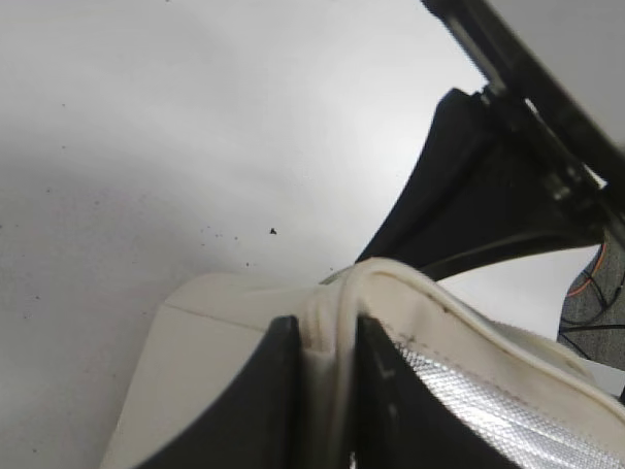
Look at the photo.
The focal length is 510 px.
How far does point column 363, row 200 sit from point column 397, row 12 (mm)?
122 mm
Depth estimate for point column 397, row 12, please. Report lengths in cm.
30.8 cm
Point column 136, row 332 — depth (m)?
0.230 m
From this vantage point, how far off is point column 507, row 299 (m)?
0.317 m
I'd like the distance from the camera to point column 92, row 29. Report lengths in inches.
9.4 in
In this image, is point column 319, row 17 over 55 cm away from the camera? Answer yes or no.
No
